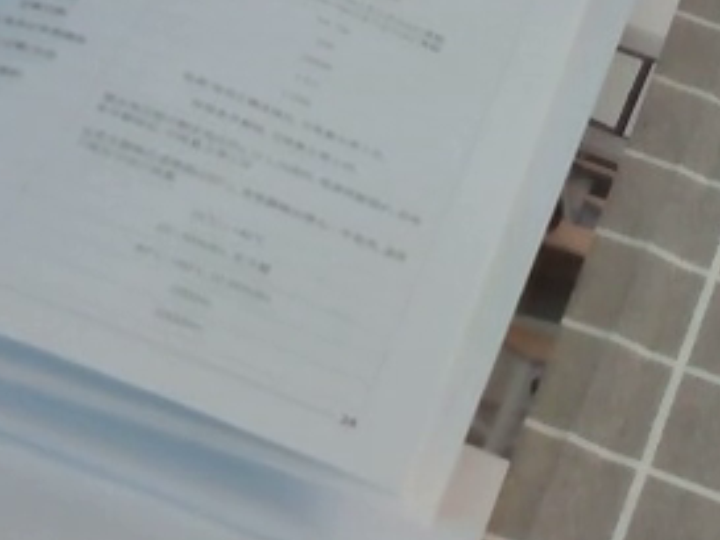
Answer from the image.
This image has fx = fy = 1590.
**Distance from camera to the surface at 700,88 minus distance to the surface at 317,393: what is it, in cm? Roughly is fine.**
16

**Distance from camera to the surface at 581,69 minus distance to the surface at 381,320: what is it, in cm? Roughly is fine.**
8

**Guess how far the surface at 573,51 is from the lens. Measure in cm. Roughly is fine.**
48

